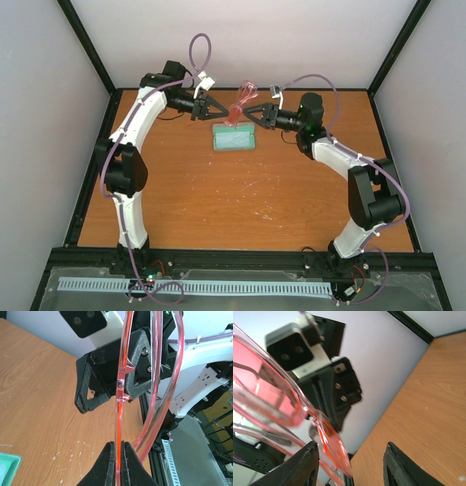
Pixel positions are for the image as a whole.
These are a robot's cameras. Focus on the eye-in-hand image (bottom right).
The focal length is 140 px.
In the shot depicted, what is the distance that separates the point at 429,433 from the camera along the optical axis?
0.40 m

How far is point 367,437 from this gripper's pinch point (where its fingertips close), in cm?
63.6

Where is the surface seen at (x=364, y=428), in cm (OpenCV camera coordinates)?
(8.3, 16.8, 78.0)

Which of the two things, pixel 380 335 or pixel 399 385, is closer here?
pixel 380 335

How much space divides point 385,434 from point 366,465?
147 millimetres

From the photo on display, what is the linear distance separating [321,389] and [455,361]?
0.48 metres

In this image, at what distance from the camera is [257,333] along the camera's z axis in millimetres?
598

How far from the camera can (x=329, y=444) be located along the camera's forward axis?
10.7cm

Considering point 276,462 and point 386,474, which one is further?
point 276,462

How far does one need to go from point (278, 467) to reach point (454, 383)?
1.600 ft

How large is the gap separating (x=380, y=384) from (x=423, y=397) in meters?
0.27

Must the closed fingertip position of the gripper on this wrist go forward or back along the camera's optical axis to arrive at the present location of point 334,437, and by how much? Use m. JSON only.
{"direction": "forward", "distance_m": 0.027}

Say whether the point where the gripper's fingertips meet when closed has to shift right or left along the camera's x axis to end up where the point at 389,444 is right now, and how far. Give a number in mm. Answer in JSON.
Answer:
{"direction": "right", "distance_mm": 22}

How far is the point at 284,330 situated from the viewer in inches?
5.96

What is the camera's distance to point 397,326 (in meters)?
0.67

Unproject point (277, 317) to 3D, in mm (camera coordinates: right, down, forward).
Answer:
(-302, -338, 592)

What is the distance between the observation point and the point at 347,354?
679 millimetres

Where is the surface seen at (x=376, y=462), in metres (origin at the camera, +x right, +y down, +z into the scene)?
(0.103, 0.245, 0.536)

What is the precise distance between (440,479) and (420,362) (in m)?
0.47

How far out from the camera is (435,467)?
0.33 meters

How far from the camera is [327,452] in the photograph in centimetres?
10.4

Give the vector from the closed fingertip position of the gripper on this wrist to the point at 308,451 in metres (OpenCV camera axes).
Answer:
(-0.023, -0.004, -0.020)

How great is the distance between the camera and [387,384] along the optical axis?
736 mm

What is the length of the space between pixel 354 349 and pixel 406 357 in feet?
0.88

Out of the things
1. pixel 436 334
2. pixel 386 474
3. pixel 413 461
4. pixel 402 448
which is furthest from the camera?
pixel 436 334

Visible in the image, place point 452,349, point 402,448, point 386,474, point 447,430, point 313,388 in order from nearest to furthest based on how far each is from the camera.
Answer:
point 386,474
point 313,388
point 447,430
point 402,448
point 452,349

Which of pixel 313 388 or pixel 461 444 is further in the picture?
pixel 461 444
